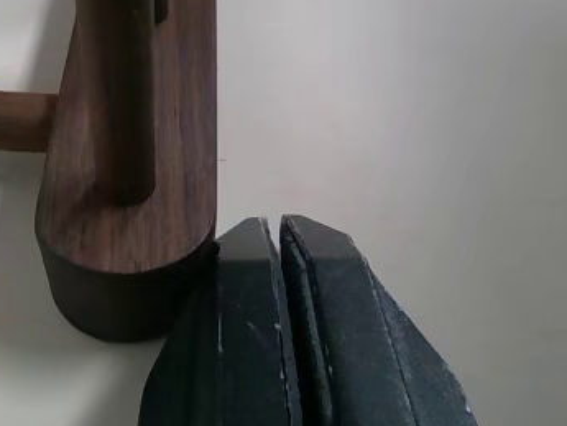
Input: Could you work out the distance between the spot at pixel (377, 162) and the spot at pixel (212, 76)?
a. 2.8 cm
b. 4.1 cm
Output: b
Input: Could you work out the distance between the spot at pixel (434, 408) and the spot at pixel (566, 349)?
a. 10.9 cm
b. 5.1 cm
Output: b
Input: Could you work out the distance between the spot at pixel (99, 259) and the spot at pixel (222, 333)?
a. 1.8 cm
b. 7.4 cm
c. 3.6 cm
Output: a
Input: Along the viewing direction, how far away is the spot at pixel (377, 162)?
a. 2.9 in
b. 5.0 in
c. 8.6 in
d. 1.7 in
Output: b
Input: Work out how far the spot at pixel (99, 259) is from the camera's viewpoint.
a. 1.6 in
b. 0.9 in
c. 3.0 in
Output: c
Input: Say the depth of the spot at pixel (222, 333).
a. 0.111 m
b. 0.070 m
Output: b
